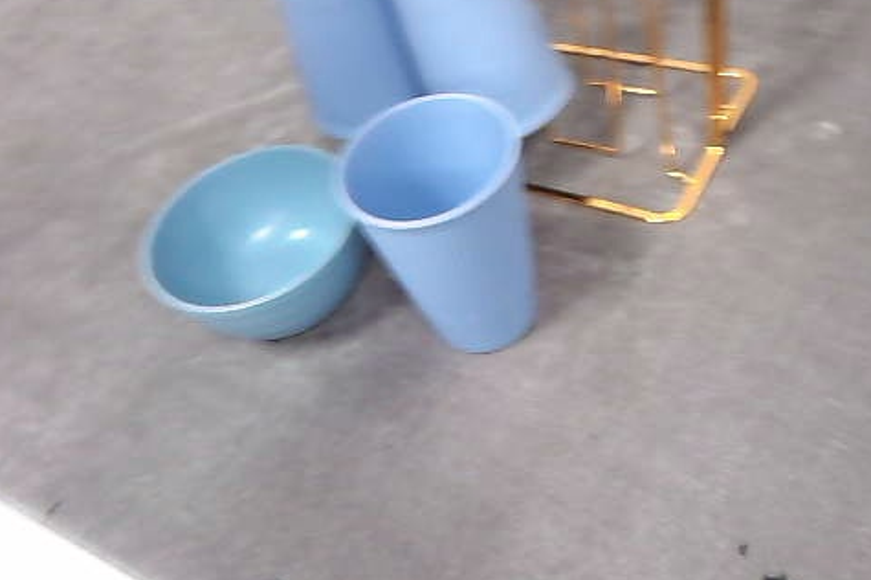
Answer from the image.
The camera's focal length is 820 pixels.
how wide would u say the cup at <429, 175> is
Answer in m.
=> 0.073 m
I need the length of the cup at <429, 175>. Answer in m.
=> 0.118 m
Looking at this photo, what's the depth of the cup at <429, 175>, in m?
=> 0.395 m
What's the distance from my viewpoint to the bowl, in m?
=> 0.489 m
